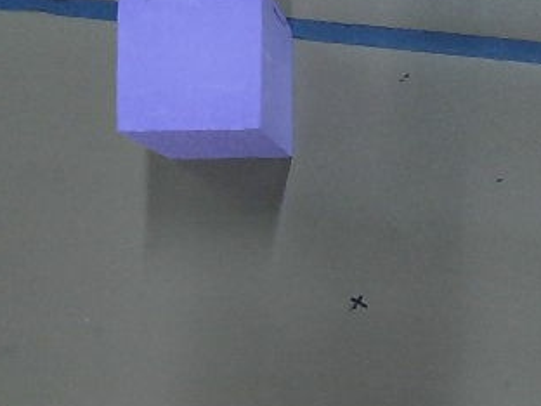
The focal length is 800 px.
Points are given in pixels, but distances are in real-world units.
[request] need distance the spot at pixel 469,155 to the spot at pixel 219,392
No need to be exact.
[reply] about 6 inches
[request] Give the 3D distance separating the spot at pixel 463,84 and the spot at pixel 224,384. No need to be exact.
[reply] about 7 inches
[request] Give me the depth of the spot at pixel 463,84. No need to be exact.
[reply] about 14 inches
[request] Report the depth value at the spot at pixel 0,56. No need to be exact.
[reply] about 17 inches
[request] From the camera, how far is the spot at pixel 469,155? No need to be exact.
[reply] about 14 inches
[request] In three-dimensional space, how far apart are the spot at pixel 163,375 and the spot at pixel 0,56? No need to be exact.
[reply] about 7 inches
